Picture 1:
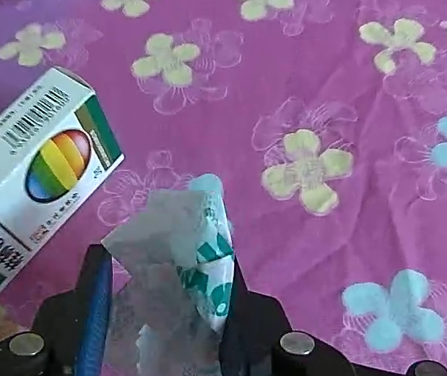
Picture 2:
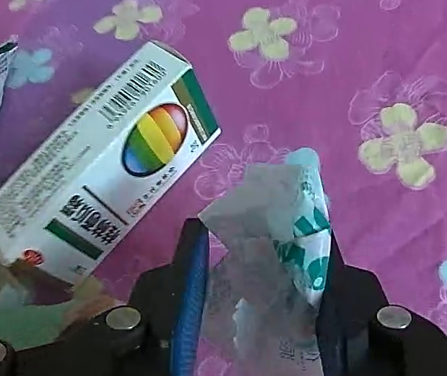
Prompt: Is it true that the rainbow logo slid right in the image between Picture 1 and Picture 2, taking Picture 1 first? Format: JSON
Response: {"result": "yes"}

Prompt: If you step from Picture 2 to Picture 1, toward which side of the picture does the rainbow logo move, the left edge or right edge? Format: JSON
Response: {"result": "left edge"}

